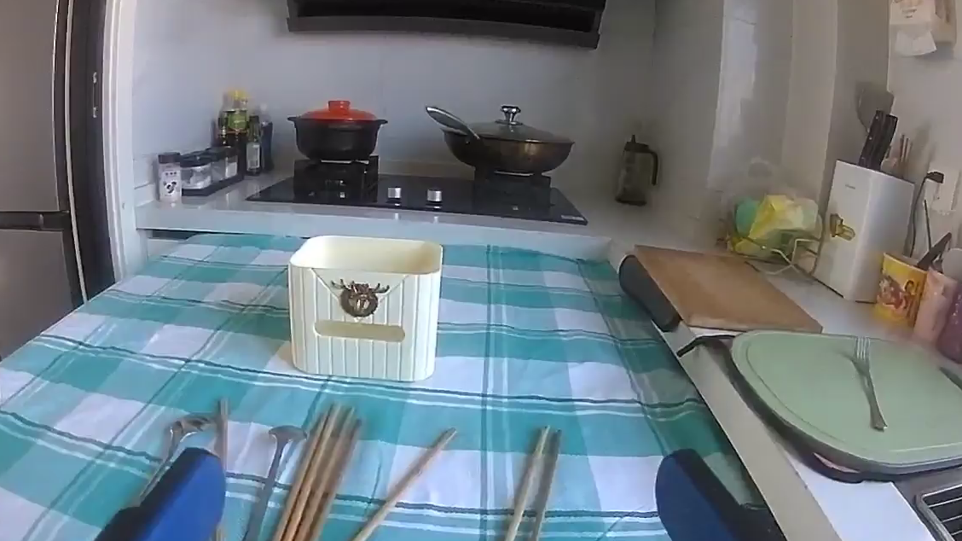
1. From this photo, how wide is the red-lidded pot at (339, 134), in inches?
Something like 8.1 in.
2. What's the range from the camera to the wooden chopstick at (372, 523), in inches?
Close to 14.4 in.
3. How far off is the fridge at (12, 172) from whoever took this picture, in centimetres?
About 96.3 cm.
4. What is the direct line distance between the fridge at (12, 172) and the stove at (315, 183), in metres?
Roughly 0.814 m in a straight line.
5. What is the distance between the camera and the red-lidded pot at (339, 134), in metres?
1.200 m or so.
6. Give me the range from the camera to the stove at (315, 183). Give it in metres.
Roughly 1.231 m from the viewpoint.
